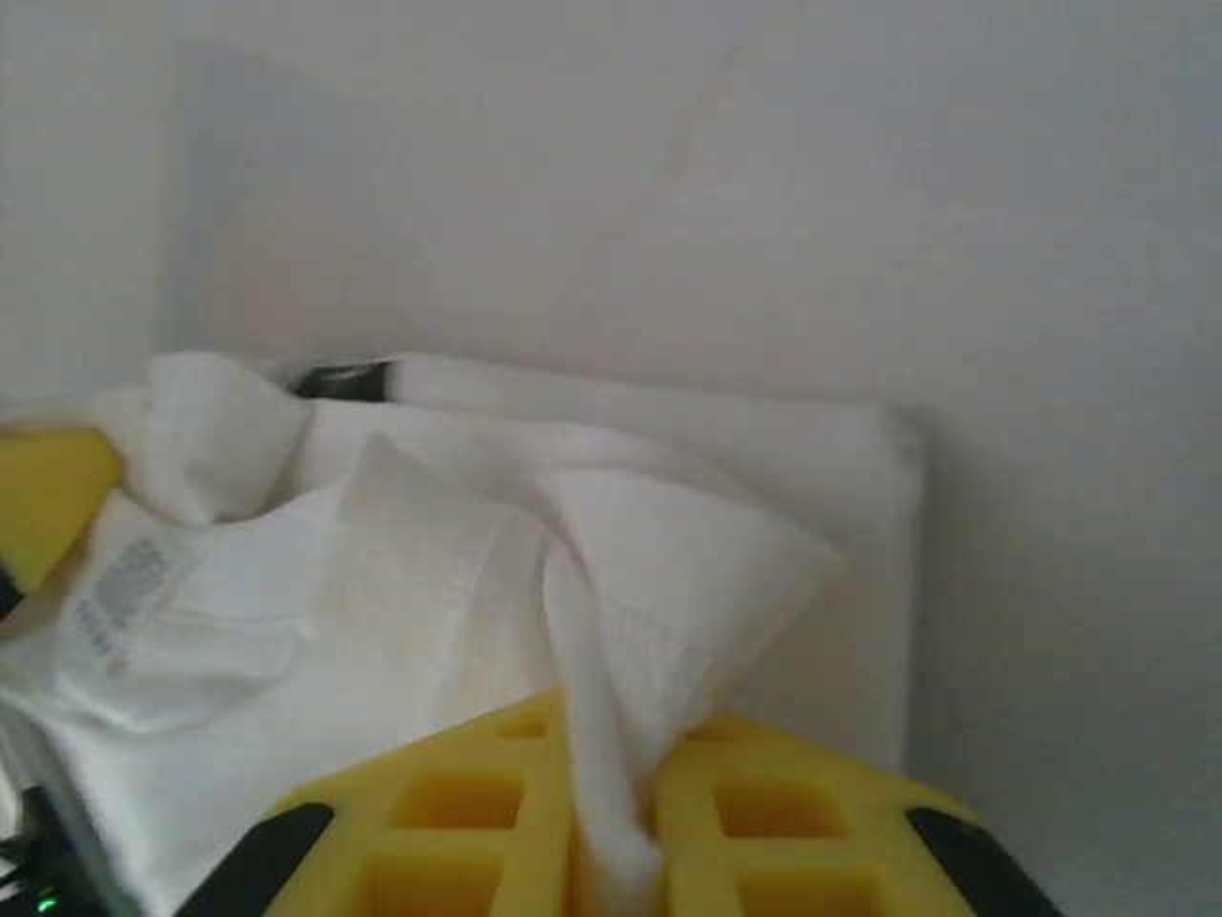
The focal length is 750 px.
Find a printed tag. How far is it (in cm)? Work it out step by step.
Location: (125, 587)
Edges: (73, 651), (171, 531)
Span in the image = √((171 - 73)² + (651 - 531)²) = 155 px
Real span ≈ 3.3 cm
Depth = focal length × real span / span in the image = 750 × 3.3 / 155 = 16.0 cm
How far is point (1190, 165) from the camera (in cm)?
9.2
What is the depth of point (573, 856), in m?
0.064
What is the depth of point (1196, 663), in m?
0.093
